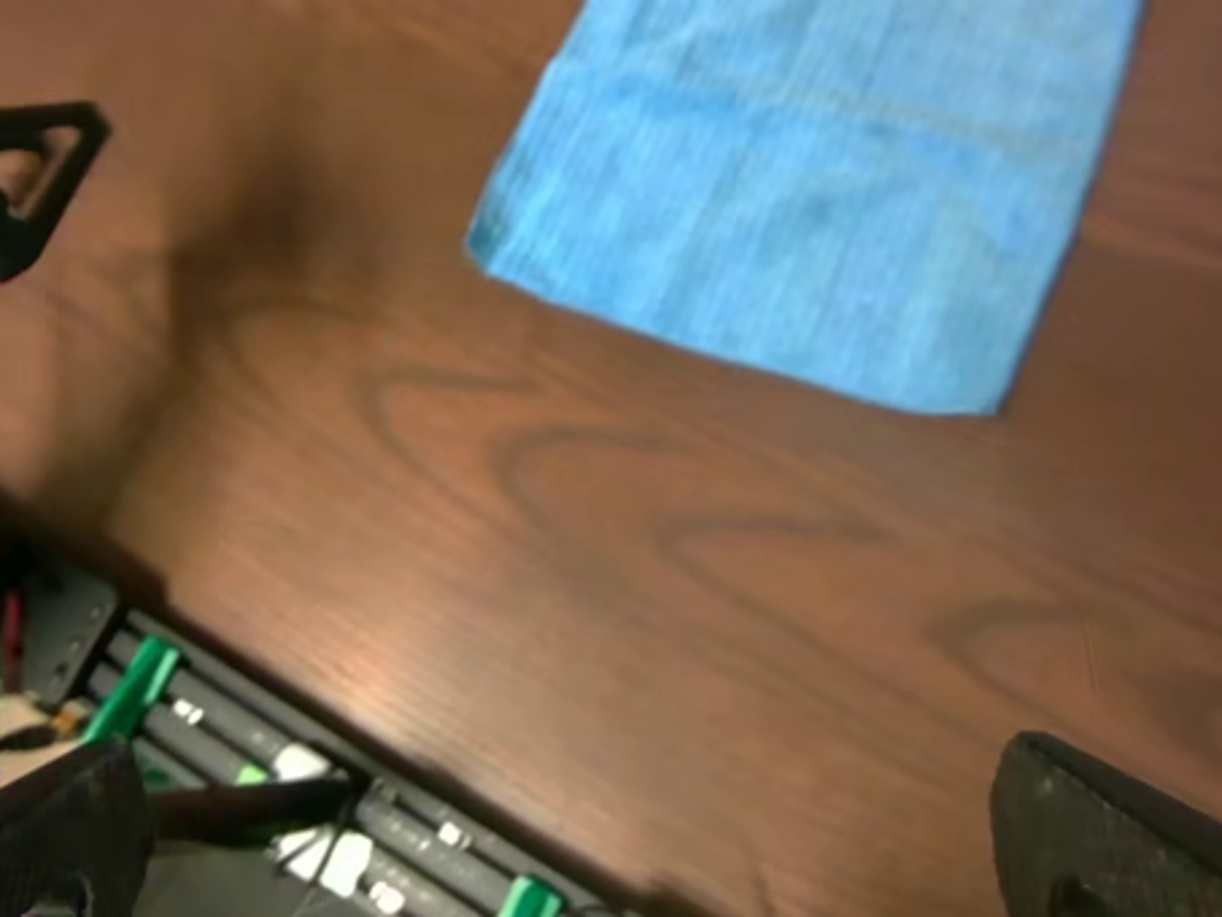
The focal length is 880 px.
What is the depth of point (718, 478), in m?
0.44
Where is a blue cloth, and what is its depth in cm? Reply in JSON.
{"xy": [794, 176], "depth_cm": 47.8}
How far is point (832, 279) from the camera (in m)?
0.46
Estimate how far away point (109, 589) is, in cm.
46.9
